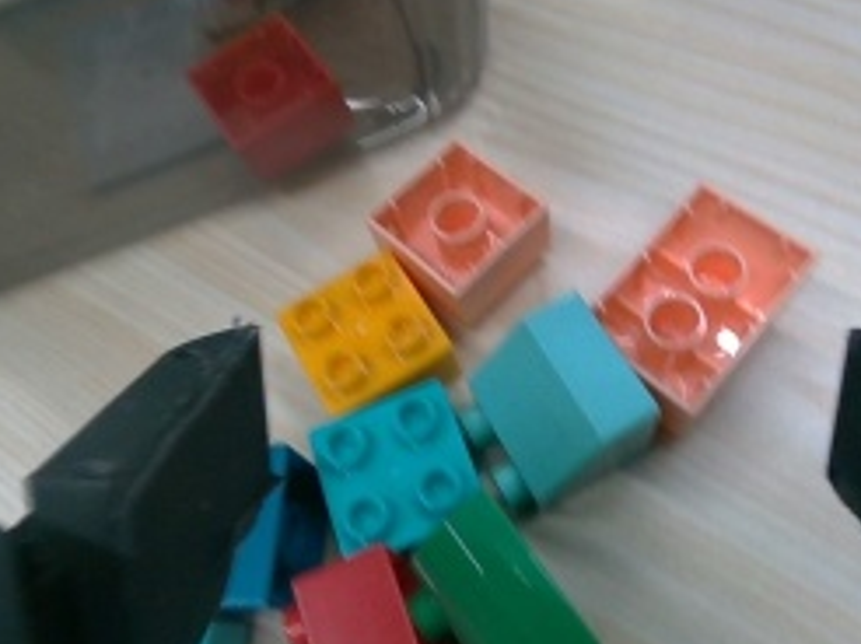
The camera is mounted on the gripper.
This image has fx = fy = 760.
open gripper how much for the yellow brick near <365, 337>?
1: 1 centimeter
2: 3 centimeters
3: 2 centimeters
2: 3 centimeters
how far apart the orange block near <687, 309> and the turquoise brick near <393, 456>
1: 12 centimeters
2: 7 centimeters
2: 7 centimeters
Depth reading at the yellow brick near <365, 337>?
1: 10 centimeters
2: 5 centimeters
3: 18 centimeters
3: 18 centimeters
